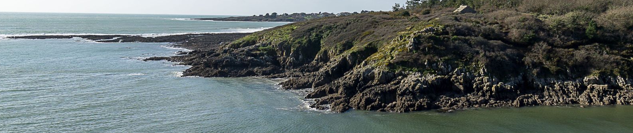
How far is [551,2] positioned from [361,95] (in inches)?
2037

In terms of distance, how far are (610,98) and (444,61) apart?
15166 millimetres

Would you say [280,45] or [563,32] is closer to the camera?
[563,32]

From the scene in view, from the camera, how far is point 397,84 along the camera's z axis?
1560 inches

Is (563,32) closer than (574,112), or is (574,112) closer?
(574,112)

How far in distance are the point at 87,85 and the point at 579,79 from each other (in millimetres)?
52546

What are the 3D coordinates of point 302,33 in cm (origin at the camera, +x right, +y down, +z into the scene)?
(-225, -561, 7023)

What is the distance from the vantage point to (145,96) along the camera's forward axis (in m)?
42.5

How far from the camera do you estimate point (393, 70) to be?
41447 millimetres

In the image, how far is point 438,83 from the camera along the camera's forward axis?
3904cm

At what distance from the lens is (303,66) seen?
5904cm

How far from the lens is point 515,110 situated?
35.4 meters

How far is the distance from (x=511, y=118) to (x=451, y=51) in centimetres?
1263

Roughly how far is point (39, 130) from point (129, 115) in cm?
614

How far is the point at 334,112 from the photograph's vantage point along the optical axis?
118 ft

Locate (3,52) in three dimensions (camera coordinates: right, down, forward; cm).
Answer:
(-5820, -258, 7946)

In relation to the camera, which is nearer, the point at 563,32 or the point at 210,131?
the point at 210,131

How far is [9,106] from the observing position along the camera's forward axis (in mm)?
36912

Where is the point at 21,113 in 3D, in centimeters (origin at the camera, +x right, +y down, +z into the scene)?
(-2424, 387, 3499)

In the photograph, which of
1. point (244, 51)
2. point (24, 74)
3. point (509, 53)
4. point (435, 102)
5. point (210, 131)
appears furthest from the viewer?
point (244, 51)

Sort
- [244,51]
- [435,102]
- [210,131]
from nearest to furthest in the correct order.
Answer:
[210,131] < [435,102] < [244,51]

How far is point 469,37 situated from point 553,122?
1819 cm

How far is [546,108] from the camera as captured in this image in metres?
35.7
